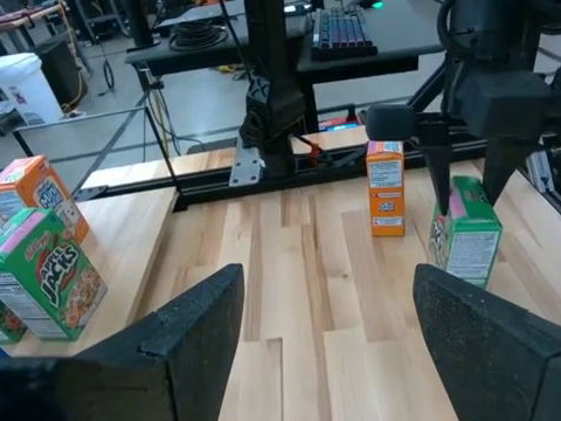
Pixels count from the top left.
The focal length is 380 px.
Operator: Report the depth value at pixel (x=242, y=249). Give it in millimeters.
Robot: 529 mm or so.
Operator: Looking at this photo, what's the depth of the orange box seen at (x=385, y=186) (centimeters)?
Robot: Approximately 44.8 cm.
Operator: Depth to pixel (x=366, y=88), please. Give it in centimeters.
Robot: That's 294.2 cm.
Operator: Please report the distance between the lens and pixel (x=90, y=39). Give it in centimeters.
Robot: Depth: 481.0 cm.
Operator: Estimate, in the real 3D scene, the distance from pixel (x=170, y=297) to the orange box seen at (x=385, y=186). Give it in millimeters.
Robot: Somewhere around 301 mm.
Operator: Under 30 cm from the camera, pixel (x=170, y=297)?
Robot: No
